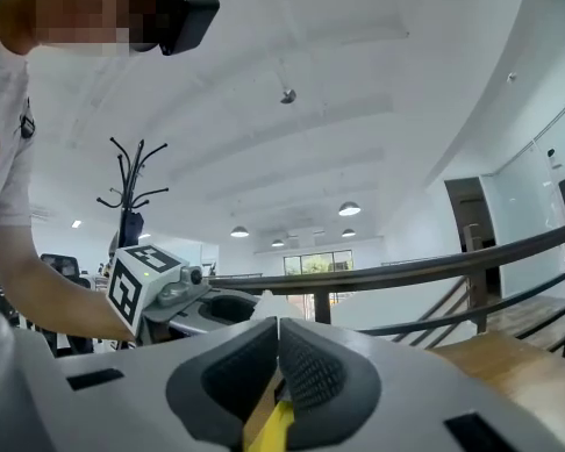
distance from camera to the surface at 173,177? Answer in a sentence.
The camera is 4.47 m from the surface at 173,177.
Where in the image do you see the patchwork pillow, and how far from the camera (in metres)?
I can't see the patchwork pillow here.
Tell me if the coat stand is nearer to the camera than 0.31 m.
No.
